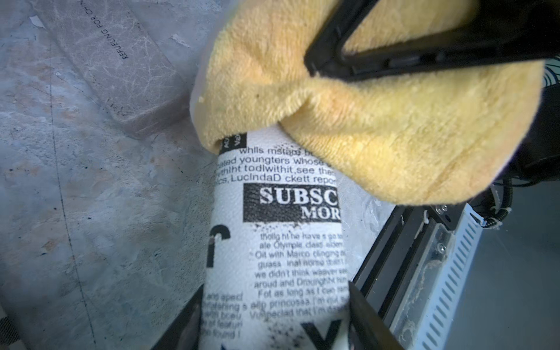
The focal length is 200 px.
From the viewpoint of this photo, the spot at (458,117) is 8.2 centimeters away.
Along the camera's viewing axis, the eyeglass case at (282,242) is 7.9 centimeters out.
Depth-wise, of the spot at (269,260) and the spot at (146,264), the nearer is the spot at (269,260).
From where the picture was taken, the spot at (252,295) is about 7.2 centimeters away.
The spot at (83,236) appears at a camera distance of 16.2 centimeters.
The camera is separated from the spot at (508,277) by 27.9 centimeters.
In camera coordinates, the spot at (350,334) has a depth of 7.9 centimeters.
